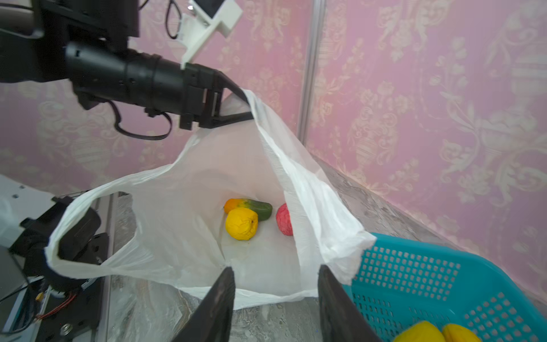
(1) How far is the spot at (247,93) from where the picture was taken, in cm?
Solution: around 24.9 cm
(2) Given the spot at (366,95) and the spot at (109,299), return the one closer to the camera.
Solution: the spot at (109,299)
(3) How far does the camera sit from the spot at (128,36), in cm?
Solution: around 19.7 cm
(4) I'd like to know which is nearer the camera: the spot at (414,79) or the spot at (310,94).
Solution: the spot at (414,79)
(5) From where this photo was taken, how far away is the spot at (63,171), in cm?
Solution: around 52.8 cm
